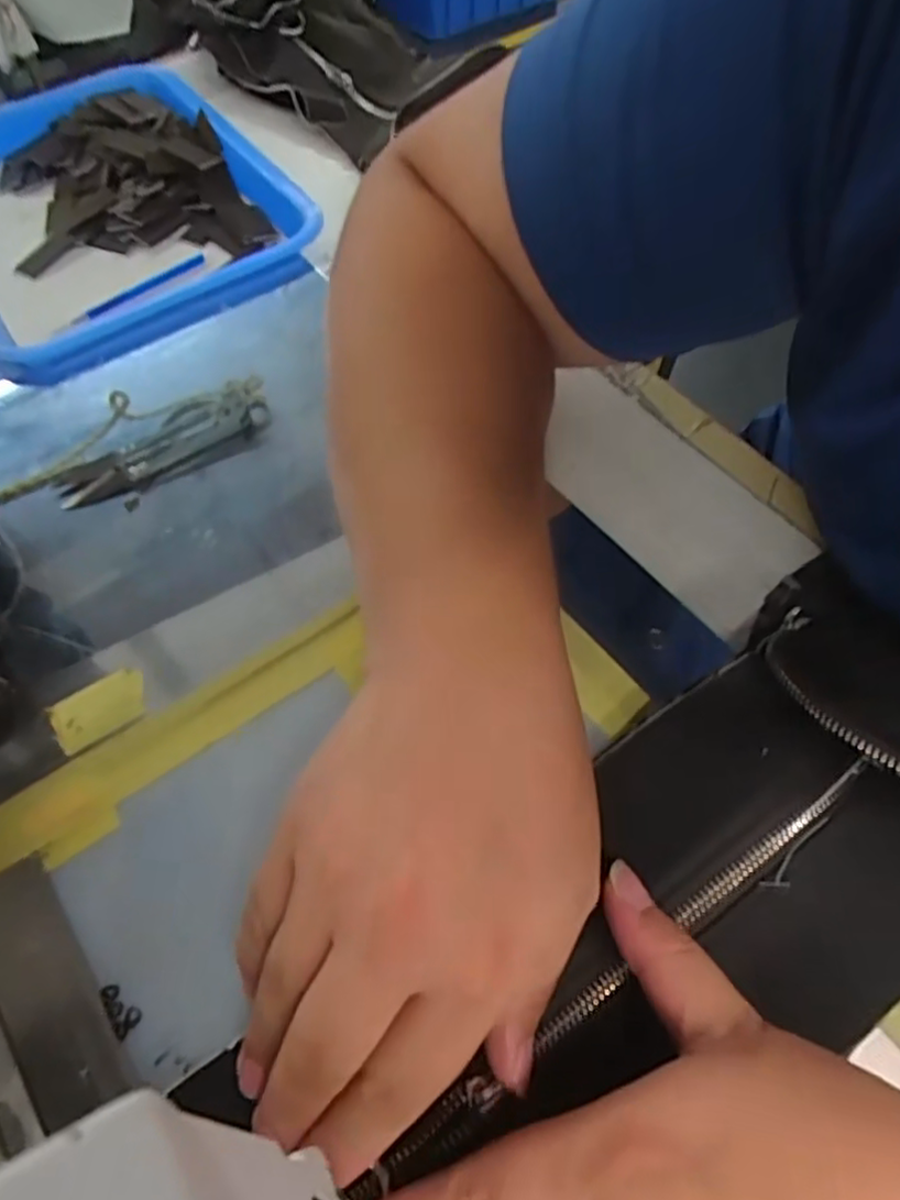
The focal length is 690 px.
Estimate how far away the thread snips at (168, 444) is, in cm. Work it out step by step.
Edges: (58, 494), (266, 402)
Physical size ≈ 11.5 cm
Size in pixels = √((266 − 58)² + (494 − 402)²) = 227 px
Distance = focal length × physical size ÷ size in pixels = 690 × 11.5 ÷ 227 = 35.0 cm
